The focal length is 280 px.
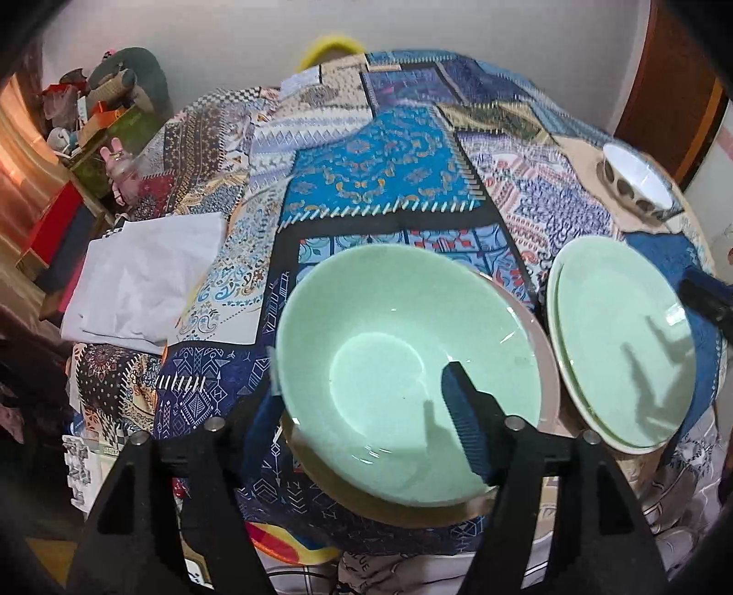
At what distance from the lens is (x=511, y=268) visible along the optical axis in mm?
218

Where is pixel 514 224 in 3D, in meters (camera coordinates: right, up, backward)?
(0.142, 0.069, -0.239)

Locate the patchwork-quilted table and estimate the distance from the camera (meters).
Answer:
[380,183], 0.291 meters

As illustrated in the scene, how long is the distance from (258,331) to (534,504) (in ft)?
0.712

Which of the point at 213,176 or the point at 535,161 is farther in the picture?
the point at 213,176

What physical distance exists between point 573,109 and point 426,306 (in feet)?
7.541

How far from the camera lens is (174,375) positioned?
0.662ft

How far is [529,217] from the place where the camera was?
0.780 ft

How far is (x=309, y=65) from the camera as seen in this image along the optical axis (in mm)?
1029

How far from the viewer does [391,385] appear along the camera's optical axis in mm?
141

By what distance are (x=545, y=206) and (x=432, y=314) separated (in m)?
0.209

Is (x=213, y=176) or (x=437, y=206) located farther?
(x=213, y=176)

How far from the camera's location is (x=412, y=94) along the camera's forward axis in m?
0.439

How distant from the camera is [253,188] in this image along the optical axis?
42.4 cm

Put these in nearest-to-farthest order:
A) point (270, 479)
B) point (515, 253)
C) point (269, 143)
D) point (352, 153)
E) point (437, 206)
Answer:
point (270, 479), point (515, 253), point (437, 206), point (352, 153), point (269, 143)

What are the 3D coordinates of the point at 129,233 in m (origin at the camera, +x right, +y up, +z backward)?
(-0.521, 0.136, -0.441)

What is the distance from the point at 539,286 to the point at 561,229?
0.251 ft

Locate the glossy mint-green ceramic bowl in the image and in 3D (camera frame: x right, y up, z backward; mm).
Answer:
(403,366), at (20, -38, -147)

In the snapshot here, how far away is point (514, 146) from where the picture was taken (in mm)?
307
